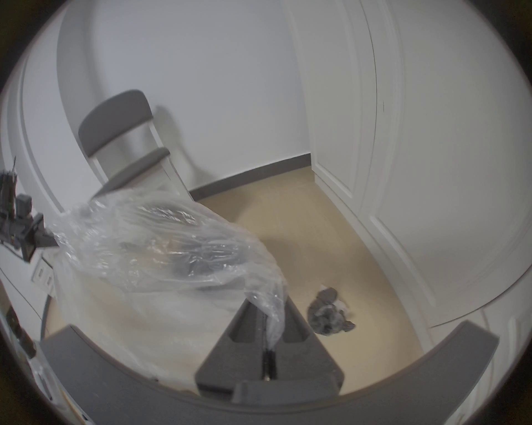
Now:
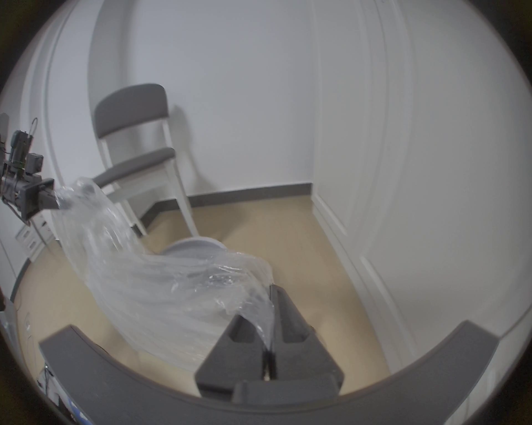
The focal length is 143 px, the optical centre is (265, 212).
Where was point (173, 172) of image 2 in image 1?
[171, 169]
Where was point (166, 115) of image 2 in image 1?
[150, 117]
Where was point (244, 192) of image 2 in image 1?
[244, 175]
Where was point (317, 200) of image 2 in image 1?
[318, 169]
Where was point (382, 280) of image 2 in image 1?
[394, 236]
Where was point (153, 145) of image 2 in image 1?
[143, 149]
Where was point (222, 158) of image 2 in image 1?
[215, 146]
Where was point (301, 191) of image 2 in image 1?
[300, 163]
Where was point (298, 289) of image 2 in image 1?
[314, 258]
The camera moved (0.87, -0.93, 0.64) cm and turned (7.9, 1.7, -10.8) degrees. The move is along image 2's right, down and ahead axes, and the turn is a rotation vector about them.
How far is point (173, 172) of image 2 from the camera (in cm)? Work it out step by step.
Match in image 1: (171, 169)
Lens distortion: too large to triangulate
Depth ≈ 39.3 cm
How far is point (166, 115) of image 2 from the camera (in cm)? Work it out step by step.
Match in image 1: (150, 117)
Lens distortion: too large to triangulate
Depth ≈ 53.1 cm
